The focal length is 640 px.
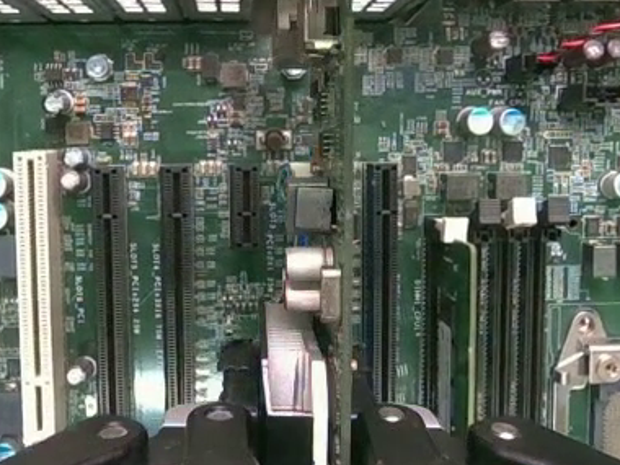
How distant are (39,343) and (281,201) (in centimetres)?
8.2

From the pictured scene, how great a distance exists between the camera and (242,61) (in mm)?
189

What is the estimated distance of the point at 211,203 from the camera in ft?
0.637

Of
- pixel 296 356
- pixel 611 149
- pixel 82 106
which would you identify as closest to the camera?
pixel 296 356

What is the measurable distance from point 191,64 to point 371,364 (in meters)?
0.106

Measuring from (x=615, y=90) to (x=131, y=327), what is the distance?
16.0 centimetres

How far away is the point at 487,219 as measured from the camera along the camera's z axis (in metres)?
0.185

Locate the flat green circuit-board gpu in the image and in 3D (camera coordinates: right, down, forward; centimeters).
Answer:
(297, 384), at (-0.2, 2.8, 12.1)

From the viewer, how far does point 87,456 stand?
9.5 cm

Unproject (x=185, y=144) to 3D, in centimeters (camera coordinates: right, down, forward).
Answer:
(-3.8, -2.7, 19.0)

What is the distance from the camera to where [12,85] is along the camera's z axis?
18.2 centimetres

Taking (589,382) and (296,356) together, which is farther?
(589,382)

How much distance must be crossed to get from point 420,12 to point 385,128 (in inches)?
1.44

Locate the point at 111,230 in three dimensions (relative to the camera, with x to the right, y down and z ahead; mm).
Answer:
(-59, -1, 188)

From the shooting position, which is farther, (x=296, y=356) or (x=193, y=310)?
(x=193, y=310)

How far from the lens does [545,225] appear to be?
0.191 m

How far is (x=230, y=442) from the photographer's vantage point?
0.336 feet

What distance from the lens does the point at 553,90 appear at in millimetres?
202
